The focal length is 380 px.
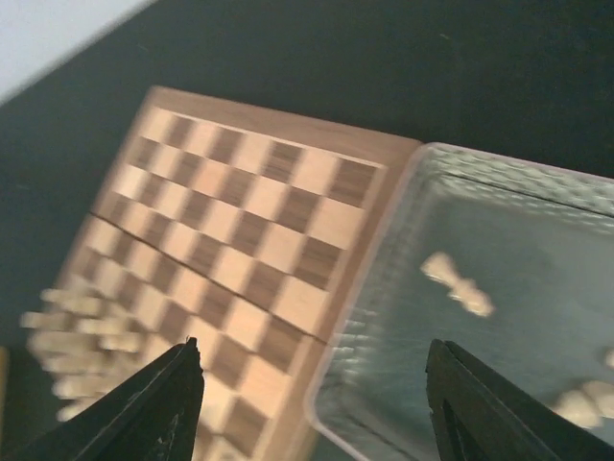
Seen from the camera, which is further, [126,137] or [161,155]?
[126,137]

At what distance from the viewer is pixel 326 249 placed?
0.25 m

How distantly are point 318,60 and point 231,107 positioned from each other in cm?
8.7

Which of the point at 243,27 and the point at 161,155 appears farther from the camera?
the point at 243,27

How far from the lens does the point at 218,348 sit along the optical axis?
0.869 feet

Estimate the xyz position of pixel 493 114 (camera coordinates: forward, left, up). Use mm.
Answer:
(249, -127, 78)

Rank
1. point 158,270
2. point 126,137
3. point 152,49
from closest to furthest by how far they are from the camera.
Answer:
point 158,270 < point 126,137 < point 152,49

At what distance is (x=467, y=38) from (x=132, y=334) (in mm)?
343

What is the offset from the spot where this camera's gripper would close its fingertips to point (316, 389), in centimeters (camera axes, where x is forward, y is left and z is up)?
(10.9, -0.4, -5.3)

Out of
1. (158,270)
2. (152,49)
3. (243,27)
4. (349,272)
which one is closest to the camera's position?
(349,272)

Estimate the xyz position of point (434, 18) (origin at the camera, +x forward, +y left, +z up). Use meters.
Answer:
(0.289, -0.102, 0.166)

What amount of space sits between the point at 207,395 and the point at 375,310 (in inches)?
5.12

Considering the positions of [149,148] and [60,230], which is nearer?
[149,148]

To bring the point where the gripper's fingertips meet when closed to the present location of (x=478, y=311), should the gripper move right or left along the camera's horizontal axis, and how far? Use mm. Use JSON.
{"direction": "right", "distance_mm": 97}

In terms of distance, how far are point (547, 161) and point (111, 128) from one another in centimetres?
43.9

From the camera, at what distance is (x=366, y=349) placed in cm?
24.1

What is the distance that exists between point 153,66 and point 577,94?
16.54 inches

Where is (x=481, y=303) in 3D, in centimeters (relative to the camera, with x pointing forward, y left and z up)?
(21.2, -10.1, -4.1)

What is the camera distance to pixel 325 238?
9.88 inches

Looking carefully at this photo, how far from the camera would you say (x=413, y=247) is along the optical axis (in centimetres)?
24.6

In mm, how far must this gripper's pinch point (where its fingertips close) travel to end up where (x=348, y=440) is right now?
127

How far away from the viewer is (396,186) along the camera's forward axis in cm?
23.9

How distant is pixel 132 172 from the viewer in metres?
0.36

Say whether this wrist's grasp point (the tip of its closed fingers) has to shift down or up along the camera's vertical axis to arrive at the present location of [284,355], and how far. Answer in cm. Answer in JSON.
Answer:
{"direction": "down", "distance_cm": 4.7}

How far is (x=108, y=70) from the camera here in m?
0.48

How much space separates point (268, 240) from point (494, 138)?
0.548 feet

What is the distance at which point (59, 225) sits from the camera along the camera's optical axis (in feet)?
1.42
